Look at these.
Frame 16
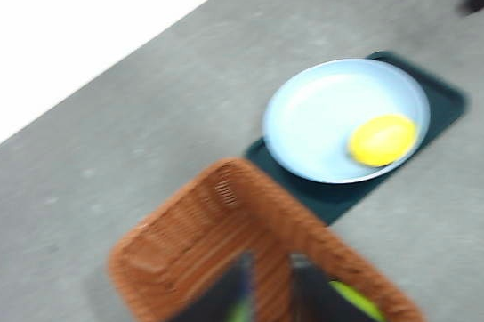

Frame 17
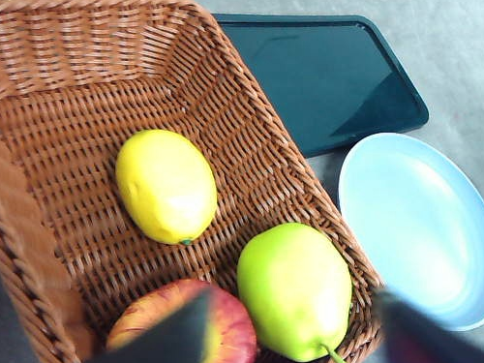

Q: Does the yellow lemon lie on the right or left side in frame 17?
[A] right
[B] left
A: B
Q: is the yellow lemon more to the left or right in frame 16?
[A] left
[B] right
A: B
